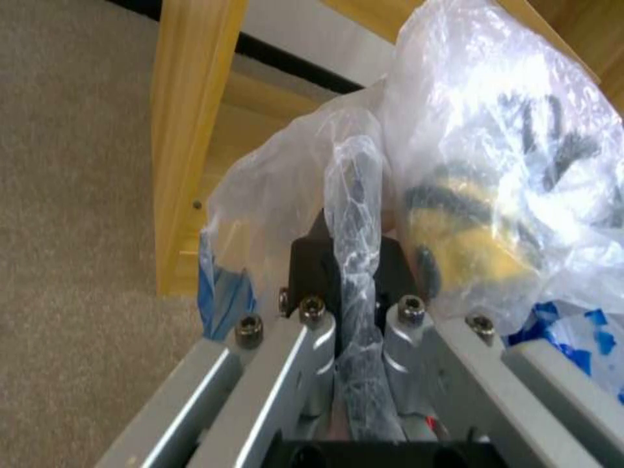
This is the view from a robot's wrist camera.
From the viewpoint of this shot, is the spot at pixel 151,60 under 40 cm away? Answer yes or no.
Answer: no
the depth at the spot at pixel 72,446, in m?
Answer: 0.370 m from the camera.
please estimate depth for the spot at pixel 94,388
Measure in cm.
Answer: Roughly 40.6 cm from the viewpoint.
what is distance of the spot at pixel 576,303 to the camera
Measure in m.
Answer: About 0.126 m from the camera.
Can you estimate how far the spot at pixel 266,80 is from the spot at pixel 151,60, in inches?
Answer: I get 13.4 in.
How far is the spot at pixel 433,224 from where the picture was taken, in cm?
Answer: Around 12.5 cm.
